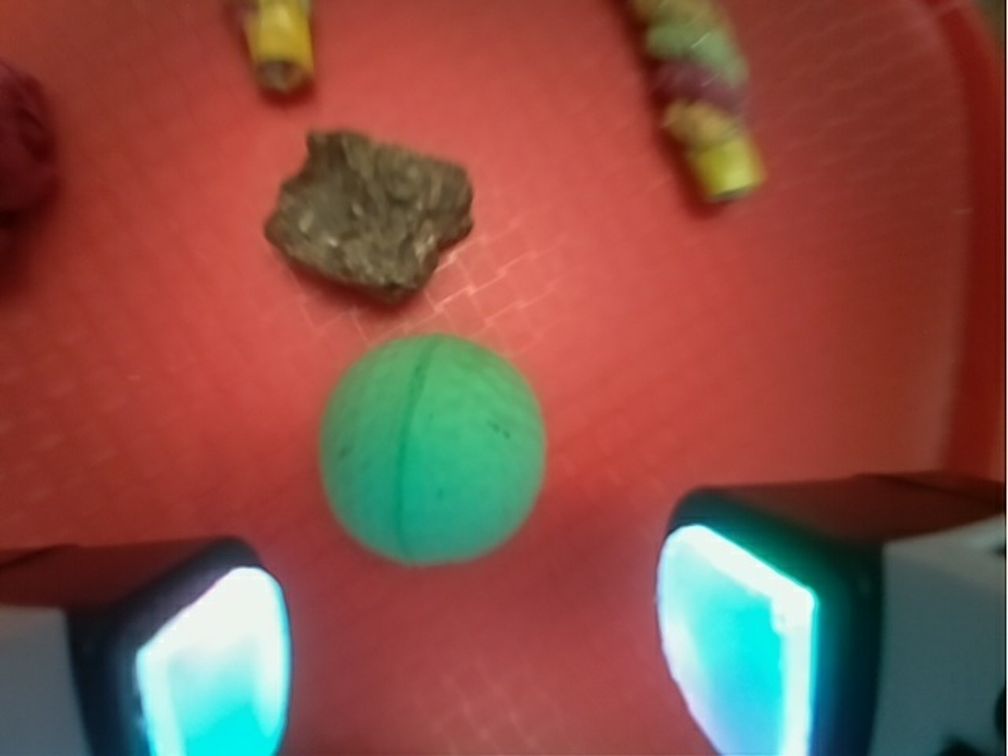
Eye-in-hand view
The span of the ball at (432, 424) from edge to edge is 1.4 inches.
